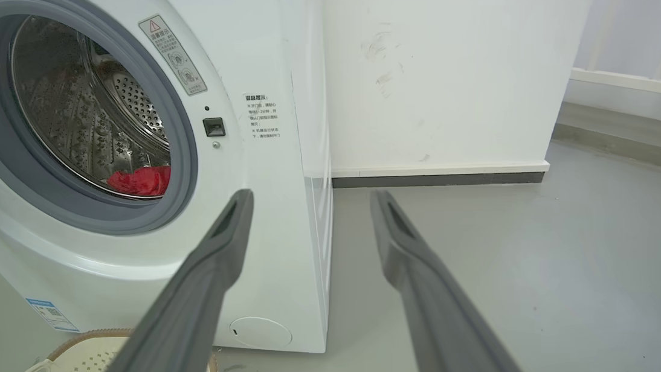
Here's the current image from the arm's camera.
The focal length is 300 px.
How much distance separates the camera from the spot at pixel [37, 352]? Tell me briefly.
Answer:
Around 0.590 meters.
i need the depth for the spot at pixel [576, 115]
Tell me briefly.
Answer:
It's roughly 1.289 meters from the lens.
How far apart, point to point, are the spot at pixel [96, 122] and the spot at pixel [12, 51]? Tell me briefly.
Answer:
My estimate is 0.321 meters.
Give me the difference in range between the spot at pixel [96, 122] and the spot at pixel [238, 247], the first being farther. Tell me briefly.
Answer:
The spot at pixel [96, 122] is 0.577 meters farther back.
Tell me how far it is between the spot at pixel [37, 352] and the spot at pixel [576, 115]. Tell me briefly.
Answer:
1.945 meters or so.
